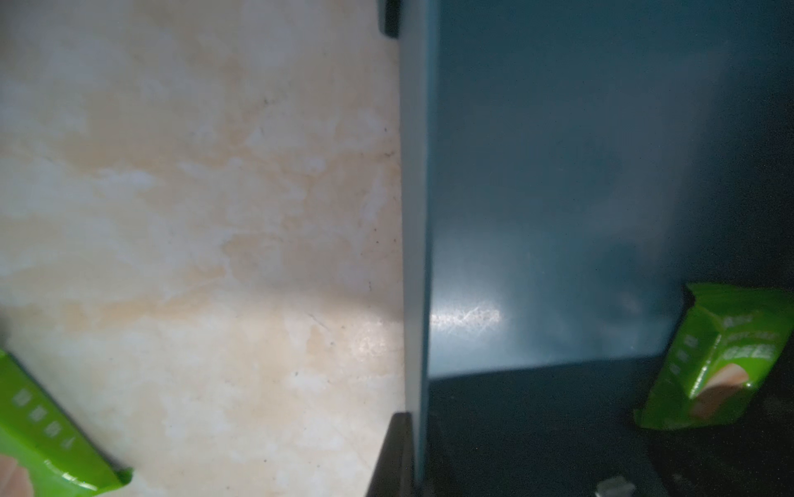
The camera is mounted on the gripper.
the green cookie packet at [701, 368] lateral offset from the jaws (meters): 0.132 to the right
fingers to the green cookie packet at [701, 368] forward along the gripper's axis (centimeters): 2.5
